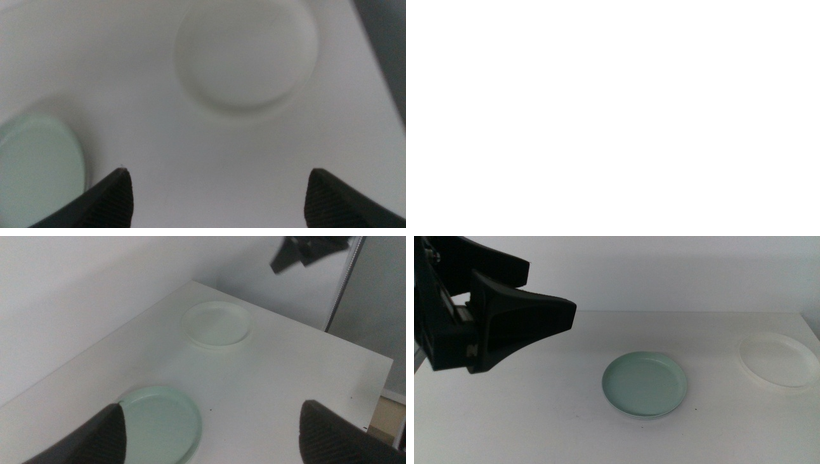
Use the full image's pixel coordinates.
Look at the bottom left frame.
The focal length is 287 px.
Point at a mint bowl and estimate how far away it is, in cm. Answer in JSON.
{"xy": [159, 432], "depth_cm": 56.8}
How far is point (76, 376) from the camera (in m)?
0.675
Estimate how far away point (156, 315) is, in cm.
83.6
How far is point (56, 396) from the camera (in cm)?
63.4
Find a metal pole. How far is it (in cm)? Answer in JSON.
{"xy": [346, 280], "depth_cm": 79.8}
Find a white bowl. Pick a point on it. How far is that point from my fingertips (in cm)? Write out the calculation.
Where the fingertips would meet: at (212, 424), depth ~ 11.9 cm
White bowl: at (215, 324), depth ~ 78.2 cm
Ahead = object depth - fingertip depth = 78.2 - 11.9 = 66.3 cm
Right of the fingertips ~ 3.2 cm
Down from the fingertips ~ -10.0 cm
Distance = sqrt(ahead**2 + right**2 + down**2) = sqrt(66.3**2 + 3.2**2 + (-10.0)**2) = 67.1 cm
